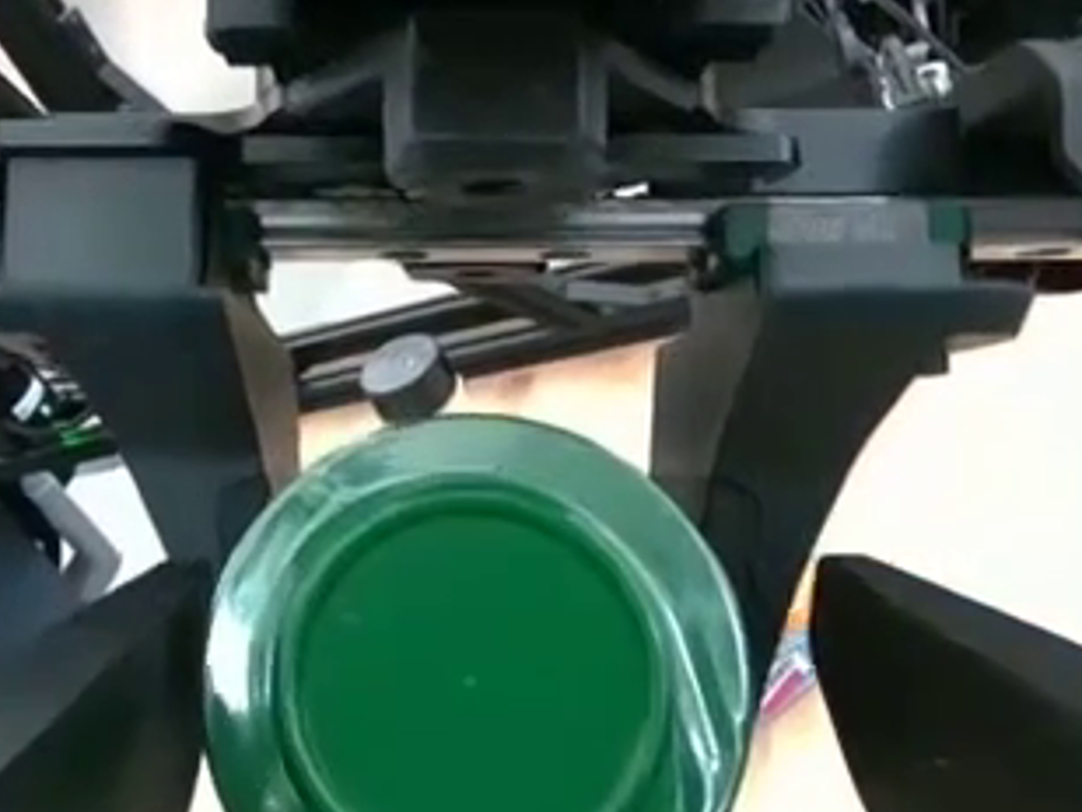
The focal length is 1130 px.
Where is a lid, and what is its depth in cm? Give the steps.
Position in the image: (467, 687)
Edges: (209, 657), (746, 734)
Apparent size = sqrt((746 - 209)^2 + (734 - 657)^2) = 542 px
True size ≈ 4.4 cm
Distance = focal length * true size / apparent size = 1130 * 4.4 / 542 = 9.2 cm
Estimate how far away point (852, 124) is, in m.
0.138
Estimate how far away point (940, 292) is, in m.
0.116
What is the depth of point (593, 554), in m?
0.092
